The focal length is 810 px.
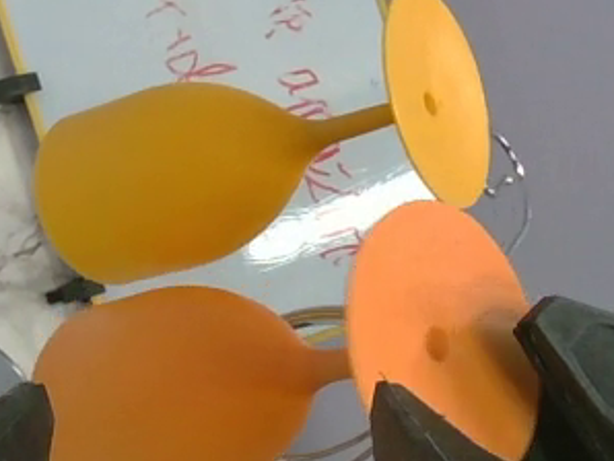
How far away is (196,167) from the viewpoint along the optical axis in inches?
12.67

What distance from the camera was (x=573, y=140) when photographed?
717 mm

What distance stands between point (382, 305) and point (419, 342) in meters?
0.01

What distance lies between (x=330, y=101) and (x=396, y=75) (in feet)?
1.22

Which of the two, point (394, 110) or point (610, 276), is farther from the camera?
point (610, 276)

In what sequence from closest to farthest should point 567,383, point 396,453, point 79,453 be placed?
point 396,453, point 567,383, point 79,453

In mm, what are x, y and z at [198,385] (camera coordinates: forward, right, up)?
(240, -33, -47)

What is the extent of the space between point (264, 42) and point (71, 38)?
14.2 cm

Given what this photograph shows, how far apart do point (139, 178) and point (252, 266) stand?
28.5 cm

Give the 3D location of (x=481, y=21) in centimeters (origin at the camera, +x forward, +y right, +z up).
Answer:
(73.4, 15.1, 18.1)

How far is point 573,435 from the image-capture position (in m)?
0.23

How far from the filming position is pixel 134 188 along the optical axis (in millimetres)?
328

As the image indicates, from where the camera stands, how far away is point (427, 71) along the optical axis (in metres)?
0.28

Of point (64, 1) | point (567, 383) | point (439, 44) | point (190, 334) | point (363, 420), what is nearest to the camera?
point (567, 383)

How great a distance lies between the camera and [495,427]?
0.694ft

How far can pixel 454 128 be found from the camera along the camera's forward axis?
0.28 meters

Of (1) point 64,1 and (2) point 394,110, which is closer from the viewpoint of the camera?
(2) point 394,110

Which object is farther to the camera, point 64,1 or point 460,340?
point 64,1

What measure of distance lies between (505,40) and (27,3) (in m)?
0.40

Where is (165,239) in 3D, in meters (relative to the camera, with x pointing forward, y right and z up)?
(0.334, -0.059, -0.004)

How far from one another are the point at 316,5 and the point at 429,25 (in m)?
0.36

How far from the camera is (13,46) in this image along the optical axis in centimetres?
57.3

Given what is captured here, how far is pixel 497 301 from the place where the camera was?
22.8cm
